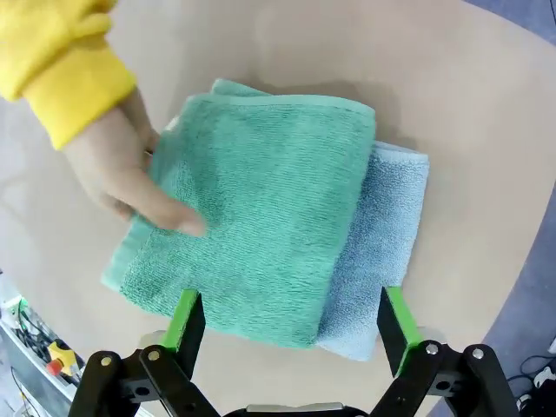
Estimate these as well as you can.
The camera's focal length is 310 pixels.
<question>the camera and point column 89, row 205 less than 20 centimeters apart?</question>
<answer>Nope.</answer>
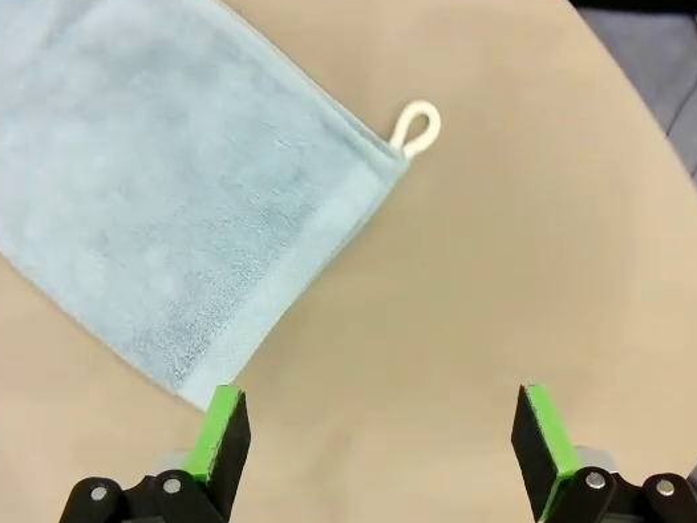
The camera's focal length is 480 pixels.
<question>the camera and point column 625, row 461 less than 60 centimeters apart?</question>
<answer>Yep.</answer>
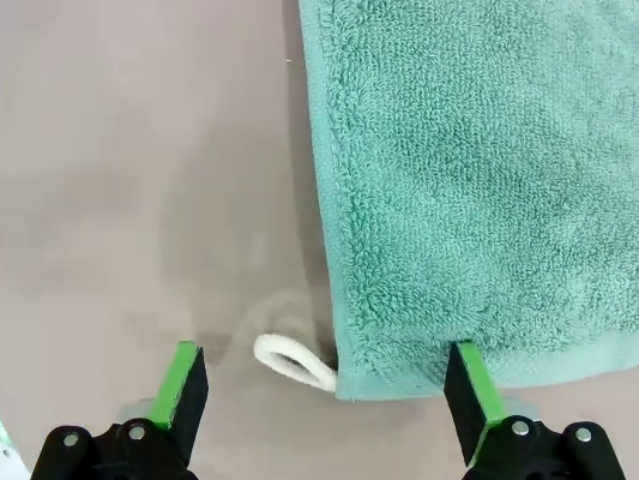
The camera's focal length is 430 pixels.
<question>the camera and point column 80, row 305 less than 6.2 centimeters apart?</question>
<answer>Nope.</answer>
